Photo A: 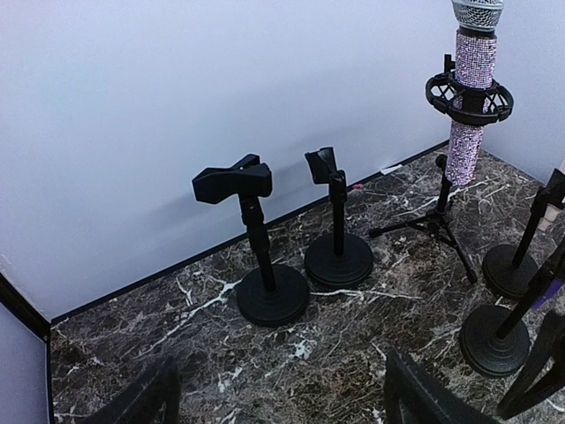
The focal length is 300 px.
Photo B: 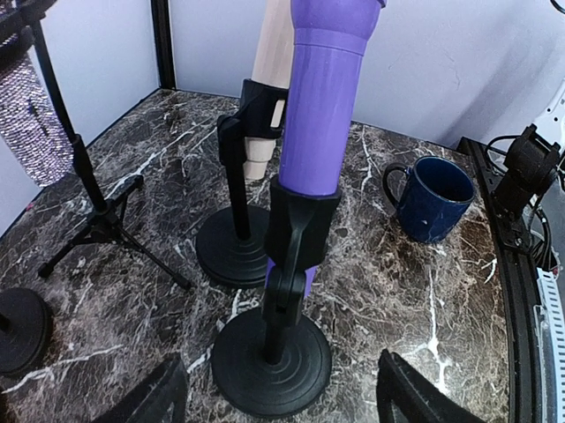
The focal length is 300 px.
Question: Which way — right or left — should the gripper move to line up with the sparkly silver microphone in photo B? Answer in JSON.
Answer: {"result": "left"}

